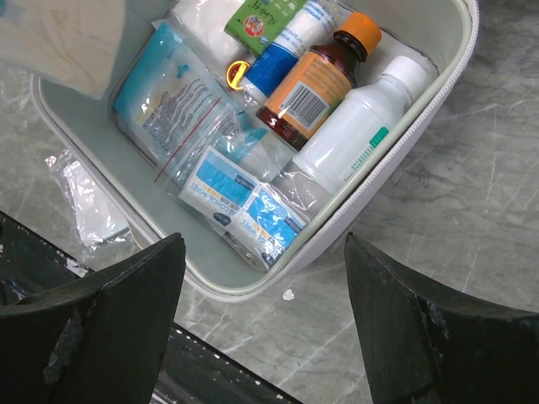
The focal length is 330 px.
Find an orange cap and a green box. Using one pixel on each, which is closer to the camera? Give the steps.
Orange cap: pixel (358, 24), depth ≈ 22.3 cm
Green box: pixel (258, 21), depth ≈ 25.0 cm
Comparison: 22.3 < 25.0
Closer to the camera: orange cap
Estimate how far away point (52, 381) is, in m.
0.065
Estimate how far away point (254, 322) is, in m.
0.277
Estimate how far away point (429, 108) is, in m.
0.168
